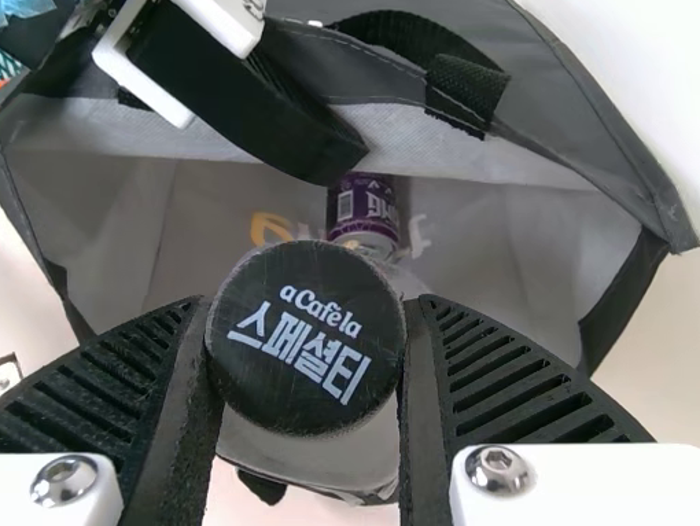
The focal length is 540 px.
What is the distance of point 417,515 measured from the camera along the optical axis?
64mm

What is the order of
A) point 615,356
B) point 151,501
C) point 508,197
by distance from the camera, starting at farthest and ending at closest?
point 615,356 → point 508,197 → point 151,501

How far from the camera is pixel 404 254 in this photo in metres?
0.424

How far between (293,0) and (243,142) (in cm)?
23.9

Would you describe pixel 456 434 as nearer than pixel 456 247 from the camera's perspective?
Yes

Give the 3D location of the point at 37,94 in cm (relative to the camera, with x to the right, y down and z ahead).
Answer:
(-11.3, -6.1, 19.5)

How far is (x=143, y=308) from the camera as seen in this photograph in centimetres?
29.6

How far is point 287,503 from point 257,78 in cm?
32.6

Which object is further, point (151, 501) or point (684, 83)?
point (684, 83)

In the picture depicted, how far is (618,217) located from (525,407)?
0.173m

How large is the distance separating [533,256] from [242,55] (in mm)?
221

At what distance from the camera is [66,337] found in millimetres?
454

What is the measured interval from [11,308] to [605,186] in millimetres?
482

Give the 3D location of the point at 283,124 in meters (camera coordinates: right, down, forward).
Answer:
(-0.021, -0.045, 0.175)

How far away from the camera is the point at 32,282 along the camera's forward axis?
47.7 cm

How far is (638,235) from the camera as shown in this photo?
0.684 feet

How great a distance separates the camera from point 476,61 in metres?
0.256

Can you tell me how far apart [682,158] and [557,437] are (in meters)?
0.463

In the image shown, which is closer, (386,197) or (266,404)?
(266,404)

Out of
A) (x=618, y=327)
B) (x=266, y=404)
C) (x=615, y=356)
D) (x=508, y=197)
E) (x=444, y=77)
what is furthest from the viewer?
(x=615, y=356)

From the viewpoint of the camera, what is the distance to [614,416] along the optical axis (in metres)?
0.076

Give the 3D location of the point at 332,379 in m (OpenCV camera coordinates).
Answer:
(-0.003, 0.021, 0.097)

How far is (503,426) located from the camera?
7.7cm
